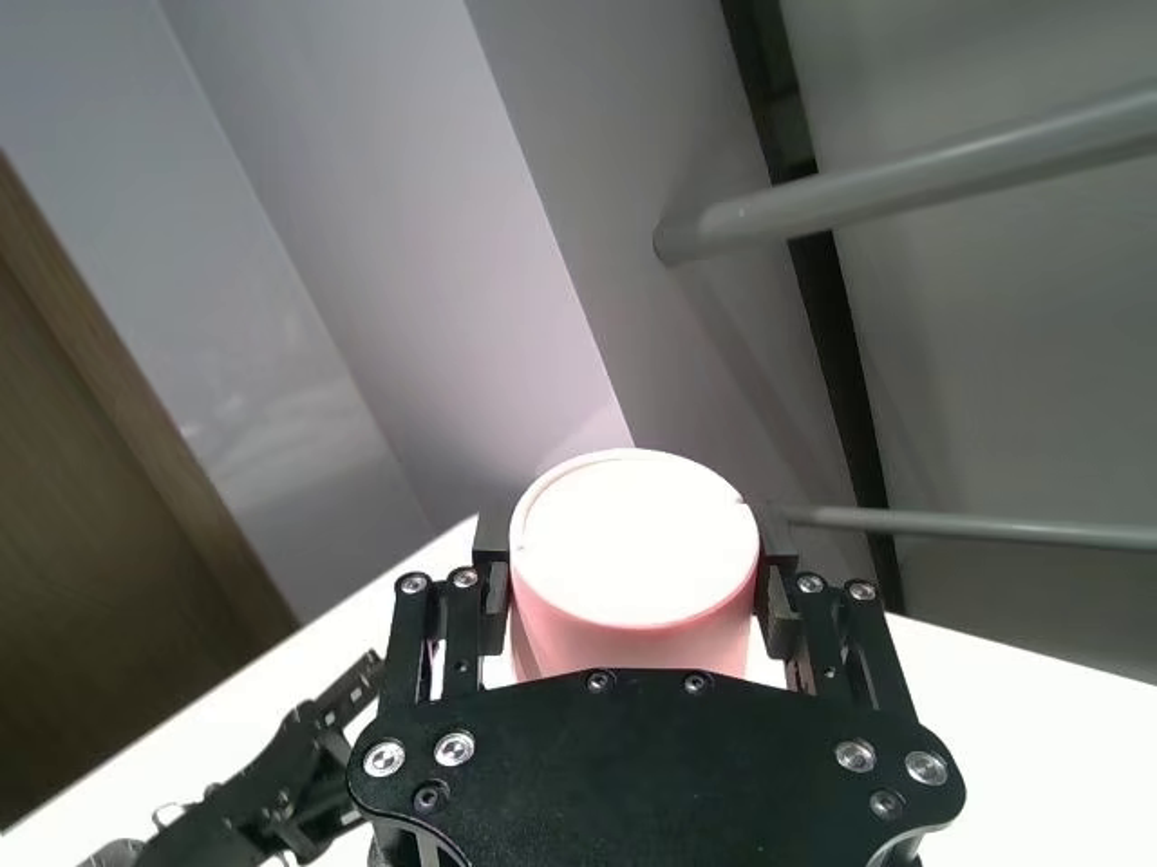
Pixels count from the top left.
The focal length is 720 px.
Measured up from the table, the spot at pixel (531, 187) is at 32.0 centimeters.
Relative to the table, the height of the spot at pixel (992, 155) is 22.7 centimeters.
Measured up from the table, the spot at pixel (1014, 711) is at 0.0 centimeters.
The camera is 33.7 centimeters above the table.
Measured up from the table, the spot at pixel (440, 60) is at 44.1 centimeters.
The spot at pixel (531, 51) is 42.1 centimeters above the table.
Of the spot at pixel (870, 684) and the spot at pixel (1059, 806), the spot at pixel (870, 684) is higher.
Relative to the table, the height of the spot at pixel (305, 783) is 15.6 centimeters.
